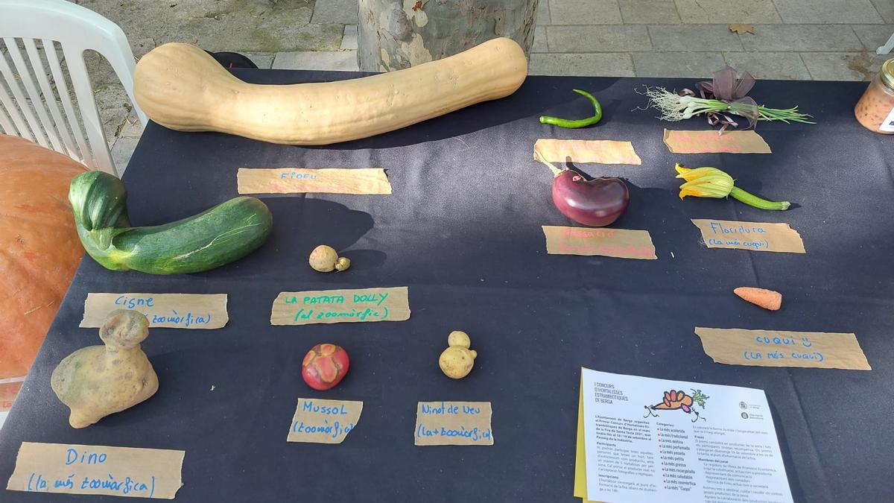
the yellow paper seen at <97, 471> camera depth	73.2 cm
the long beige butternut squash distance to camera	101.0 cm
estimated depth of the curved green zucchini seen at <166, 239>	86.0 cm
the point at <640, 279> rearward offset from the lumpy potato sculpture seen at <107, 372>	17.6 cm
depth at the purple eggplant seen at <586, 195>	93.4 cm
